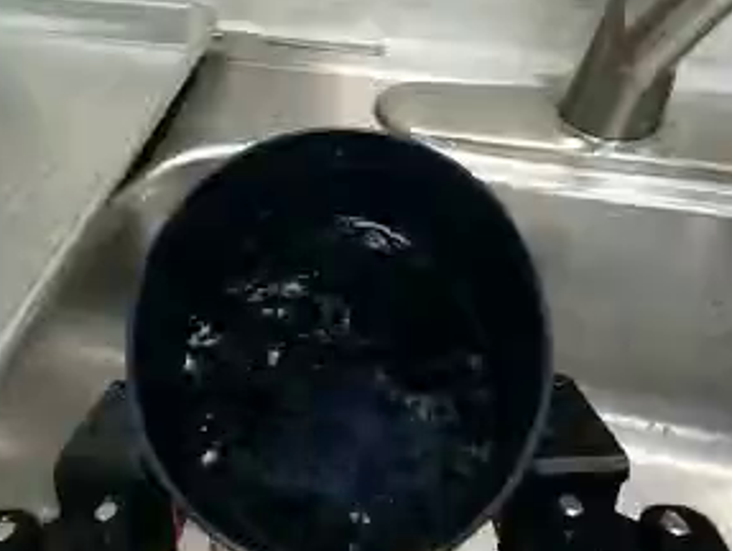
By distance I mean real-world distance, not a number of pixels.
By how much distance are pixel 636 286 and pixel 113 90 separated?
0.35 metres

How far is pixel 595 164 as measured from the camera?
33.8 cm

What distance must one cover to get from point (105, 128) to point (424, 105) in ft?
0.64

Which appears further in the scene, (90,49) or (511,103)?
(90,49)

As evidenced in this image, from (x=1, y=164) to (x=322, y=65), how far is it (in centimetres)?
21.0

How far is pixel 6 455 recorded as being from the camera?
26.7cm

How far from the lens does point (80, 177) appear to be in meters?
0.34

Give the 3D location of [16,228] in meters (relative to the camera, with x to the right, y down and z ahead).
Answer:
(-0.187, -0.025, 0.314)

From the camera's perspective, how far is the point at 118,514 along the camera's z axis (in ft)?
0.39

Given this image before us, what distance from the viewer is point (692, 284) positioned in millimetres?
370

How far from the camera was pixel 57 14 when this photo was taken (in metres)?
0.42

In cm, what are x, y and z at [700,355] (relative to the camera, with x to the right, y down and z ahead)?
(21.4, 5.1, 40.9)

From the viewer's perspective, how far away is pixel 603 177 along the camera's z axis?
1.108 feet

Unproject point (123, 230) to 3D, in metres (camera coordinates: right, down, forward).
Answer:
(-0.134, -0.024, 0.328)

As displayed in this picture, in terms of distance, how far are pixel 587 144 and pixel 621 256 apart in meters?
0.07

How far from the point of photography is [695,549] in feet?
0.39

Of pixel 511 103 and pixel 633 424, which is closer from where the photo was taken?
pixel 511 103

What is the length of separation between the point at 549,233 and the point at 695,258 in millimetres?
81

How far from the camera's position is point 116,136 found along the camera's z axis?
0.36m

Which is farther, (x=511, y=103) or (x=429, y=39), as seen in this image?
(x=429, y=39)

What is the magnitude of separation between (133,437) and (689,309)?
0.36 meters
